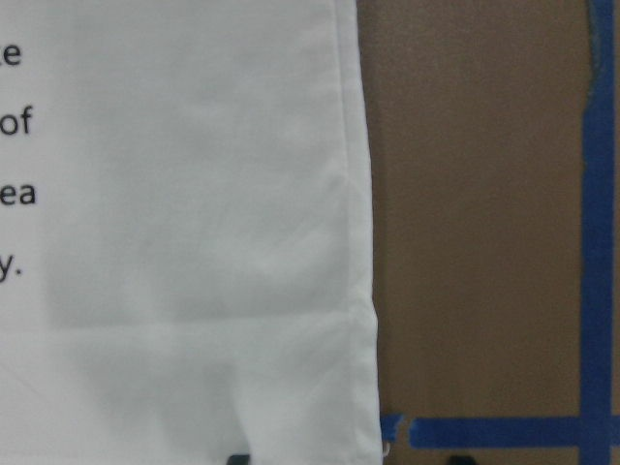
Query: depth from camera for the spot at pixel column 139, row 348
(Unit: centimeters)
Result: about 13.7 cm
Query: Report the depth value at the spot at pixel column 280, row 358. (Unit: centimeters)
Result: about 13.5 cm
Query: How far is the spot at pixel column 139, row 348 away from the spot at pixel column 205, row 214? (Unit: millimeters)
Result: about 46 mm
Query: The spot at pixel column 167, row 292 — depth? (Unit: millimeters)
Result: about 136 mm
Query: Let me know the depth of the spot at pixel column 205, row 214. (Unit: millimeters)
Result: about 135 mm
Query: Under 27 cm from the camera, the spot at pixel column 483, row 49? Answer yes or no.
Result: yes
